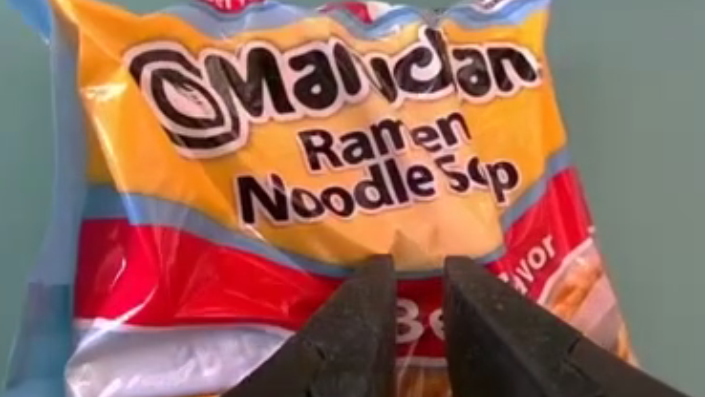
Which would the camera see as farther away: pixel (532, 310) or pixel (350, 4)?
Pixel (350, 4)

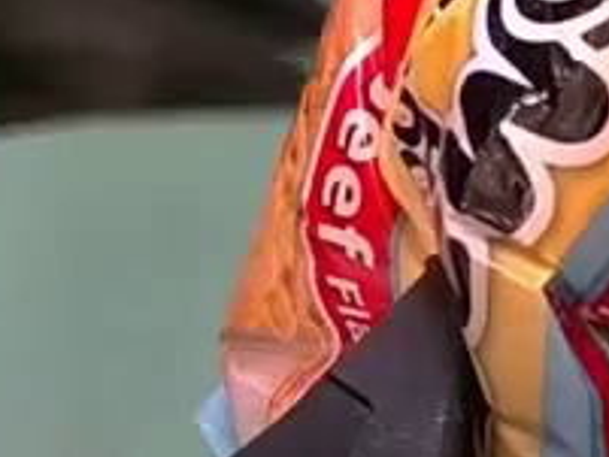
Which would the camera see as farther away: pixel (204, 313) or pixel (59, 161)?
Pixel (59, 161)

